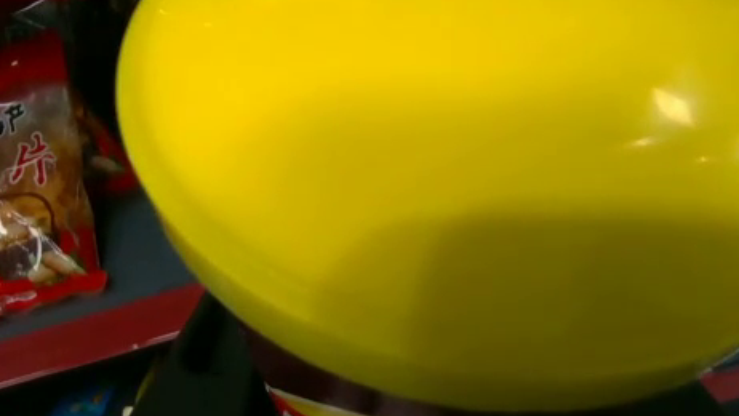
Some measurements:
Taking depth into account, the surface at <59, 148> and the surface at <32, 26> are 144 millimeters apart.
Of the surface at <32, 26> and the surface at <176, 304>, the more remote from the camera is the surface at <32, 26>.
The scene depth at the surface at <71, 71> is 527 millimeters.
The nearer to the camera, of the surface at <59, 148> and the surface at <74, 36>, is the surface at <59, 148>.
The distance from the camera to the surface at <123, 242> is 471 millimeters.
The surface at <3, 7> lies at roughly 529 millimeters from the camera.
